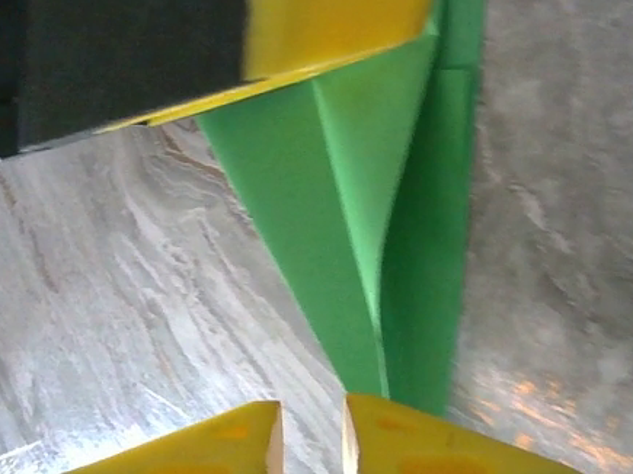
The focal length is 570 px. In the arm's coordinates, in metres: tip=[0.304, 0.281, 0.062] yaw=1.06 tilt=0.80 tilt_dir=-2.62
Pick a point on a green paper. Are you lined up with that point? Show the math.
Green paper: at (345, 162)
Going straight down, the gripper lands at: (447, 355)
Gap right in the image ≈ -0.025 m
Gap up in the image ≈ 0.044 m
Image right, in the arm's axes = (cos(yaw), sin(yaw)) = (cos(1.06), sin(1.06)) = (0.489, 0.872)
Image up, in the arm's axes = (-sin(yaw), cos(yaw)) = (-0.872, 0.489)
Move = gap right × image right + gap up × image up = -0.025 × (0.489, 0.872) + 0.044 × (-0.872, 0.489) = (-0.051, 0.000) m
Target = tip + move = (0.304, 0.281) + (-0.051, 0.000) = (0.253, 0.281) m
Distance to move = √((-0.051)² + 0.000²) = 0.051 m
Lined up (within 0.02 m)? 0.051 ≥ 0.02, so no
